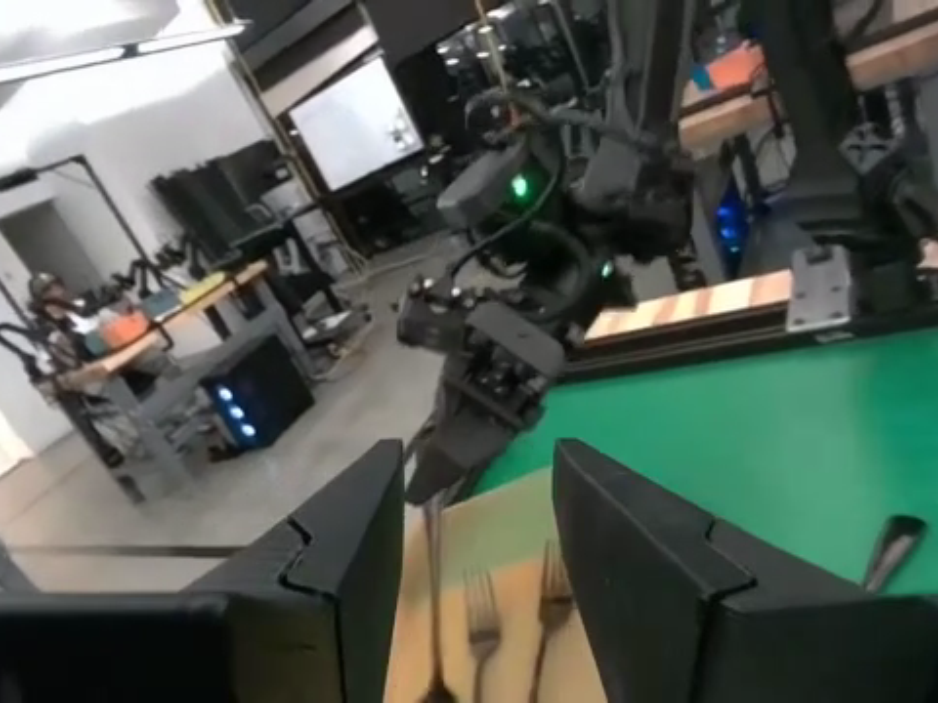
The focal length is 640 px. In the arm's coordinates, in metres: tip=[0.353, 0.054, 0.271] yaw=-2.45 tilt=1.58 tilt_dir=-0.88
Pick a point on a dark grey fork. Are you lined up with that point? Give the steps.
Dark grey fork: at (479, 588)
Where the gripper would land, going straight down: below the picture
Gap right in the picture ≈ -0.082 m
Gap up in the picture ≈ 0.301 m
Picture right, in the arm's axes = (cos(yaw), sin(yaw)) = (cos(-2.45), sin(-2.45)) = (-0.770, -0.638)
Picture up, in the arm's axes = (-sin(yaw), cos(yaw)) = (0.638, -0.770)
Move = gap right · picture right + gap up · picture up = -0.082 · (-0.770, -0.638) + 0.301 · (0.638, -0.770) = (0.255, -0.179) m
Target = tip + move = (0.353, 0.054) + (0.255, -0.179) = (0.608, -0.125) m
Length of the move = √(0.255² + (-0.179)²) = 0.312 m
Lined up (within 0.02 m)? 0.312 ≥ 0.02, so no
